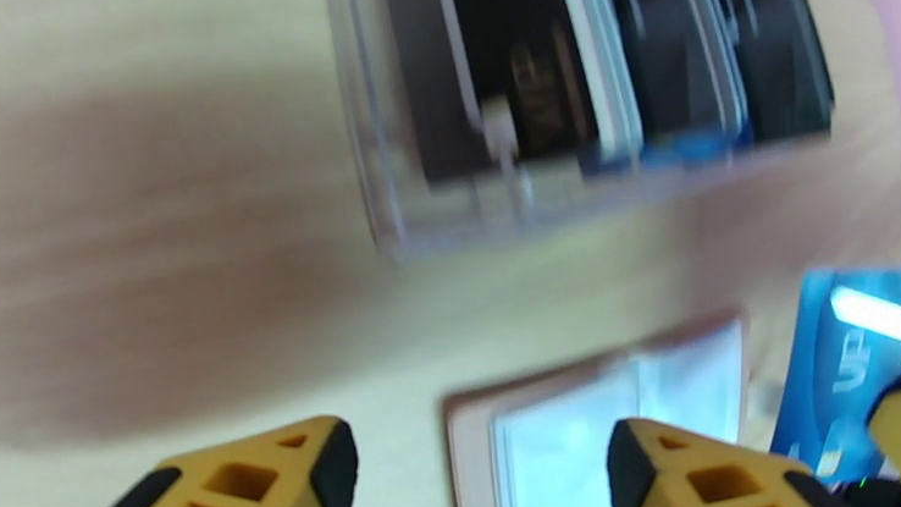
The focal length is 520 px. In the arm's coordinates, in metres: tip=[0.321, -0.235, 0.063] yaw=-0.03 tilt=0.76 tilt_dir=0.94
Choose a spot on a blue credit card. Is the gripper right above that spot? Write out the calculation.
Blue credit card: pixel (861, 328)
Spot straight below the gripper: (387, 379)
Offset right in the picture ≈ 0.121 m
Offset up in the picture ≈ 0.009 m
Picture right, in the arm's axes = (cos(yaw), sin(yaw)) = (cos(-0.03), sin(-0.03)) = (1.000, -0.030)
Picture up, in the arm's axes = (-sin(yaw), cos(yaw)) = (0.030, 1.000)
Move = offset right × picture right + offset up × picture up = 0.121 × (1.000, -0.030) + 0.009 × (0.030, 1.000) = (0.121, 0.005) m
Target = tip + move = (0.321, -0.235) + (0.121, 0.005) = (0.442, -0.230) m
Length of the move = √(0.121² + 0.005²) = 0.121 m
Lined up (within 0.02 m)? 0.121 ≥ 0.02, so no
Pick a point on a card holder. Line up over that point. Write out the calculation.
Card holder: pixel (783, 70)
Spot straight below the gripper: (387, 379)
Offset right in the picture ≈ 0.086 m
Offset up in the picture ≈ 0.087 m
Picture right, in the arm's axes = (cos(yaw), sin(yaw)) = (cos(-0.03), sin(-0.03)) = (1.000, -0.030)
Picture up, in the arm's axes = (-sin(yaw), cos(yaw)) = (0.030, 1.000)
Move = offset right × picture right + offset up × picture up = 0.086 × (1.000, -0.030) + 0.087 × (0.030, 1.000) = (0.089, 0.084) m
Target = tip + move = (0.321, -0.235) + (0.089, 0.084) = (0.410, -0.151) m
Length of the move = √(0.089² + 0.084²) = 0.122 m
Lined up to begin with (within 0.02 m)? 0.122 ≥ 0.02, so no
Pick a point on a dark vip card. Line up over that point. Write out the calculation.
Dark vip card: pixel (512, 10)
Spot straight below the gripper: (387, 379)
Offset right in the picture ≈ 0.010 m
Offset up in the picture ≈ 0.091 m
Picture right, in the arm's axes = (cos(yaw), sin(yaw)) = (cos(-0.03), sin(-0.03)) = (1.000, -0.030)
Picture up, in the arm's axes = (-sin(yaw), cos(yaw)) = (0.030, 1.000)
Move = offset right × picture right + offset up × picture up = 0.010 × (1.000, -0.030) + 0.091 × (0.030, 1.000) = (0.013, 0.091) m
Target = tip + move = (0.321, -0.235) + (0.013, 0.091) = (0.334, -0.144) m
Length of the move = √(0.013² + 0.091²) = 0.092 m
Lined up to begin with (within 0.02 m)? 0.092 ≥ 0.02, so no
